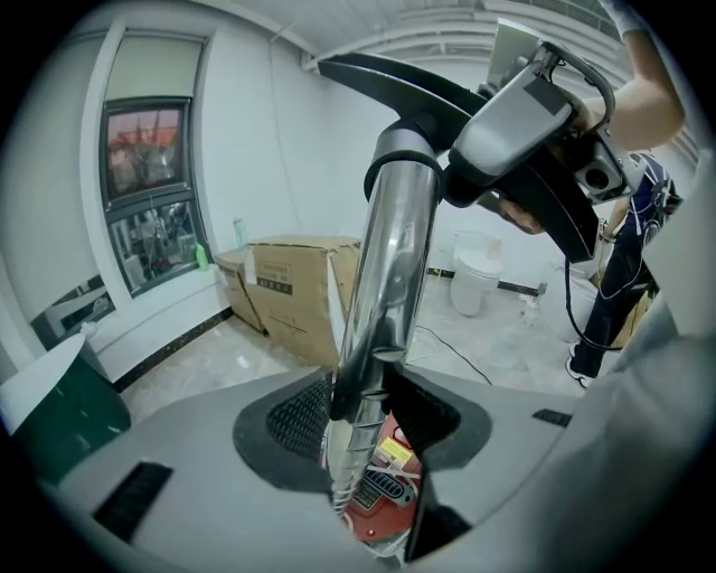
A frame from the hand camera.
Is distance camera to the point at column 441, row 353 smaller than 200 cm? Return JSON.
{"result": true}
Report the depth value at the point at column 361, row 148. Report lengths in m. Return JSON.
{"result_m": 1.620}
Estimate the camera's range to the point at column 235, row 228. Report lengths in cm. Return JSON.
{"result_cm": 94.7}
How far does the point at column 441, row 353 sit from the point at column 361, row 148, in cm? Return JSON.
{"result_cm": 213.8}
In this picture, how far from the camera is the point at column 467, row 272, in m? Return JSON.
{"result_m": 1.081}
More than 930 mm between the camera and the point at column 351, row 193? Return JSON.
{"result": true}
